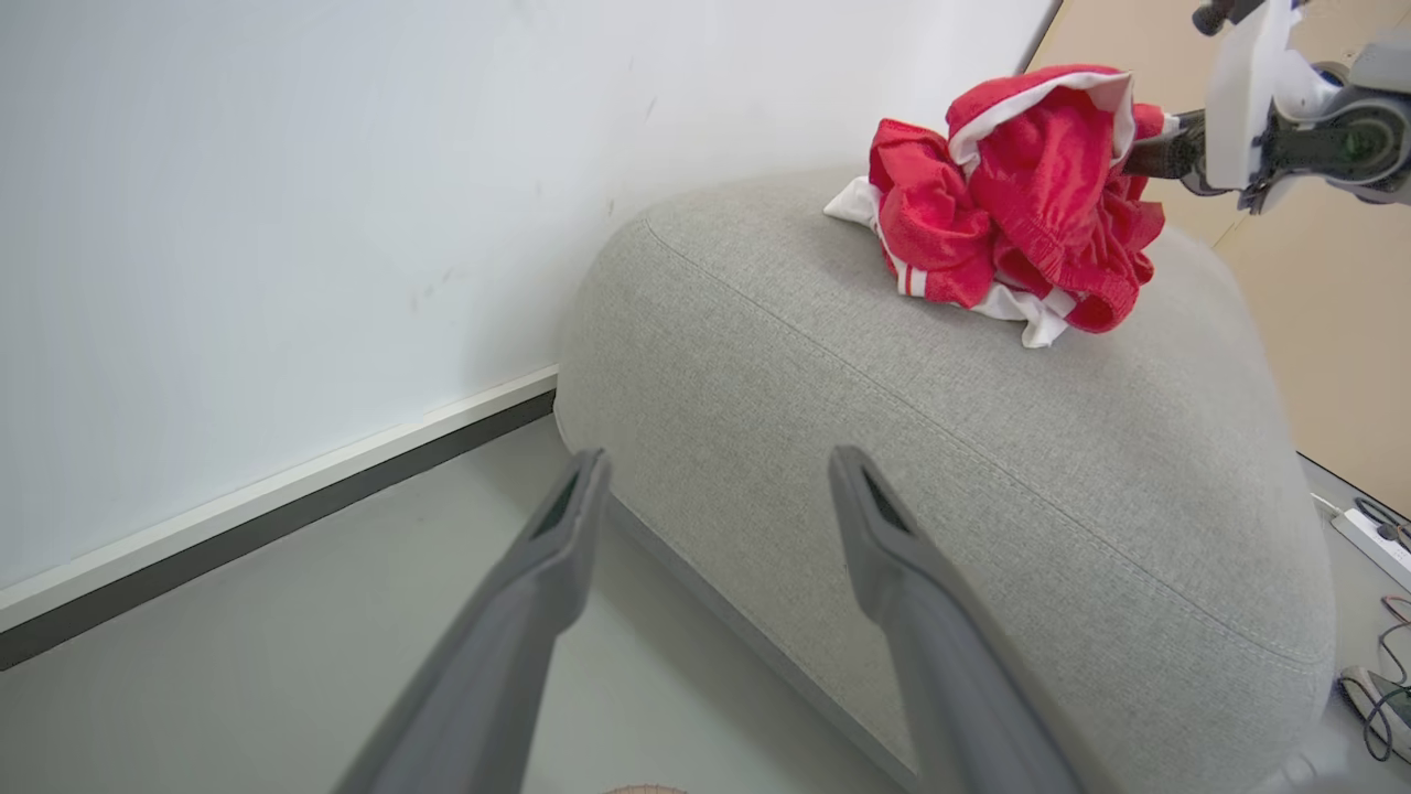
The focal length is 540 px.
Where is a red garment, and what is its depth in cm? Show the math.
Location: (1011, 207)
Endpoints: (882, 196), (1137, 199)
Span in pixels = sqrt((1137 - 882)**2 + (199 - 196)**2) = 255 px
Real span ~ 15.1 cm
Depth = focal length * real span / span in pixels = 540 * 15.1 / 255 = 32.0 cm
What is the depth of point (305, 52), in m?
0.293
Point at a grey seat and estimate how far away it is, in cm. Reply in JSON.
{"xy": [1089, 464], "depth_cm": 29.8}
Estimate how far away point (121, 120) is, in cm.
25.0
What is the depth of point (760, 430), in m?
0.353
